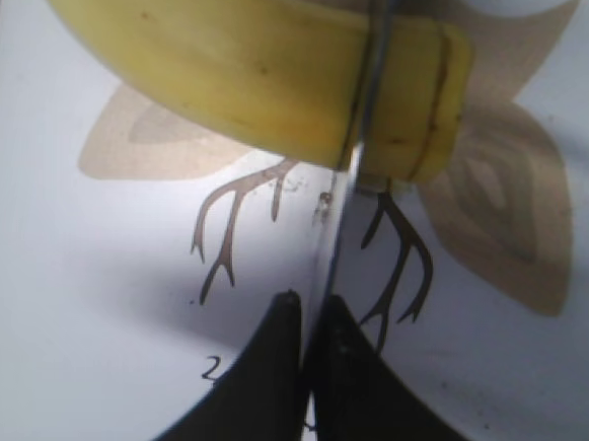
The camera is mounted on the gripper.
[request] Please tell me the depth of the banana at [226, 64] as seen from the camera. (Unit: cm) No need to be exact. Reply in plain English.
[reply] The banana at [226, 64] has a depth from the camera of 8 centimeters.
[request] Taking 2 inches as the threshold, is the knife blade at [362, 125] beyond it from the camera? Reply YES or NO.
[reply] YES.
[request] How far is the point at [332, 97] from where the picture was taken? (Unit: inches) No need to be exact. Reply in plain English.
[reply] The depth of the point at [332, 97] is 3 inches.
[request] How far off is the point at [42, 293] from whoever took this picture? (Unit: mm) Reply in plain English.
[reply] The point at [42, 293] sits 127 millimeters from the camera.
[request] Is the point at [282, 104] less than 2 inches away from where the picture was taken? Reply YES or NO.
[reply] NO.
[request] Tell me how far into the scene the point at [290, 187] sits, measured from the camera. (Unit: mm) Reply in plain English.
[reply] Along the camera's viewing axis, the point at [290, 187] is 117 millimeters out.
